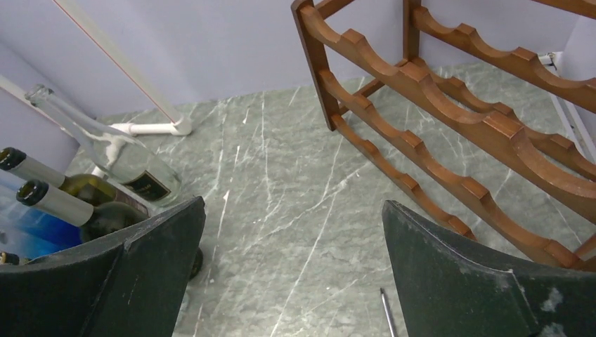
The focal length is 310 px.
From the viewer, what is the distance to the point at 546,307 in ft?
0.17

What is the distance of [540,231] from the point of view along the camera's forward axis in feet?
1.40

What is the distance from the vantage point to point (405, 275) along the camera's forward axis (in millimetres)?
116

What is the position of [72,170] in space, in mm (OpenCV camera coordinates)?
(-613, 8, 798)

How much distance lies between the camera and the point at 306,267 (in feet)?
1.61

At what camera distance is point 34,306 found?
0.06 metres

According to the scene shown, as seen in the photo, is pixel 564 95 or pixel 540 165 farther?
pixel 564 95

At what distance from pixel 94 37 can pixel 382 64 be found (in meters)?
0.49

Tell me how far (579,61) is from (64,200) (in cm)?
82.0

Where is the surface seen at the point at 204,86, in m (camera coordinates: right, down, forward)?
(-0.247, -0.203, 0.761)

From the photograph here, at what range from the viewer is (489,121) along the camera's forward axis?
0.25 meters

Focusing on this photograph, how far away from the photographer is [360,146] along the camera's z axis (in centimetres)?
56.0

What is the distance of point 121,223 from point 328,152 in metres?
0.37

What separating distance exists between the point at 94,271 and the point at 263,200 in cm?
51.0

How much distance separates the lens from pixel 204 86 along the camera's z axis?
764 millimetres

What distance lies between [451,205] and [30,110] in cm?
98.3

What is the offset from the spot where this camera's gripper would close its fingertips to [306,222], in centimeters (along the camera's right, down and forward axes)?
(1.1, 7.9, 38.4)

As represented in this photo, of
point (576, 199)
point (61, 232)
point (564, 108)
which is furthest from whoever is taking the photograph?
point (564, 108)

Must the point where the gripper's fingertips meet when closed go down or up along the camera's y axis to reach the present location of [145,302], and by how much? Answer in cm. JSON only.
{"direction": "down", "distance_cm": 2.4}

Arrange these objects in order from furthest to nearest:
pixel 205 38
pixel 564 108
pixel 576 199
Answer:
pixel 205 38, pixel 564 108, pixel 576 199

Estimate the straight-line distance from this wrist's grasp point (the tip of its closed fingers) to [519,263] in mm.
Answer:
96

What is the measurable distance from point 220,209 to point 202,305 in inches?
6.84

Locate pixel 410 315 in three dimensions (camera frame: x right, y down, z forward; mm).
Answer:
(40, 55, 112)

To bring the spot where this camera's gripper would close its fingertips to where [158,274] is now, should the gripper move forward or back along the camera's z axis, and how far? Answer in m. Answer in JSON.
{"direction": "back", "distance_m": 0.045}

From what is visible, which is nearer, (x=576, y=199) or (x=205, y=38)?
(x=576, y=199)

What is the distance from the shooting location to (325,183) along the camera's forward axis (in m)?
0.56
